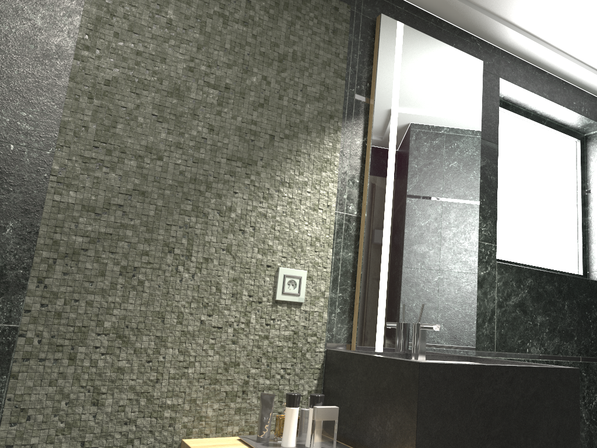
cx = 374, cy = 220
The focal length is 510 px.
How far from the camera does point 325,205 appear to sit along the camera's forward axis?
2178mm

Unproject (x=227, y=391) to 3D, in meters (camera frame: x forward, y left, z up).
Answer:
(1.85, 0.54, -0.62)

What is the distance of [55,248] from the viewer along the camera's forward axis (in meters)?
1.62

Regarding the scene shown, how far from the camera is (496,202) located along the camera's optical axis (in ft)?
9.09

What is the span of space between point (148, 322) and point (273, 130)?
2.87ft

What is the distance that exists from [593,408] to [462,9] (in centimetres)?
236

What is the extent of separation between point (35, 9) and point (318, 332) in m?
1.51

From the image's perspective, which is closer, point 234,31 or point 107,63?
point 107,63

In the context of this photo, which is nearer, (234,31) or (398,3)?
(234,31)

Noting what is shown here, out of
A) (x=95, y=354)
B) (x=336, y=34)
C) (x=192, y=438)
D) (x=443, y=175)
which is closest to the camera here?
(x=95, y=354)

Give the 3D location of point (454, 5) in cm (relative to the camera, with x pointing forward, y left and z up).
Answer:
(262, -41, 110)

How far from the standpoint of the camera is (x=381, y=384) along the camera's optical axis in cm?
172

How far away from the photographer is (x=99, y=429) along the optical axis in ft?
5.29

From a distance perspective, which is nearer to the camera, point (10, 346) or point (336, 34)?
point (10, 346)

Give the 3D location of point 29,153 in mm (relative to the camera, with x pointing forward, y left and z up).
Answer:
(1618, 1097, 211)

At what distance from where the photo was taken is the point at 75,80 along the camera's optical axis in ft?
5.63

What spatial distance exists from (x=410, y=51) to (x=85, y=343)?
1.87 metres

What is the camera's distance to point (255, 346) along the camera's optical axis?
1926mm

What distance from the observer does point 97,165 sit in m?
1.72

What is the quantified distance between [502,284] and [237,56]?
1717 millimetres

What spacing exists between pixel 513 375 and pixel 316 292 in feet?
2.72

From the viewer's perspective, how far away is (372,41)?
2453 mm

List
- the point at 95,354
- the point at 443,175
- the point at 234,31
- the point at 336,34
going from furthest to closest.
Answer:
the point at 443,175, the point at 336,34, the point at 234,31, the point at 95,354
